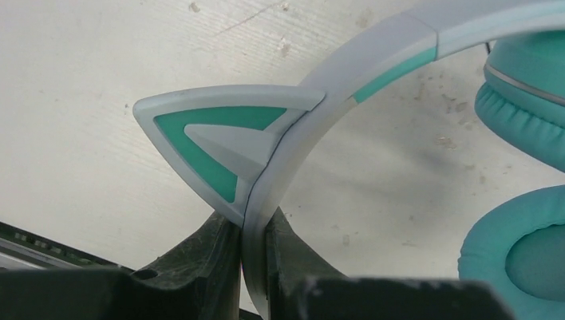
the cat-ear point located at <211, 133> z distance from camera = 0.096 m
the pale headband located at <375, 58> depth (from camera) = 0.088 m
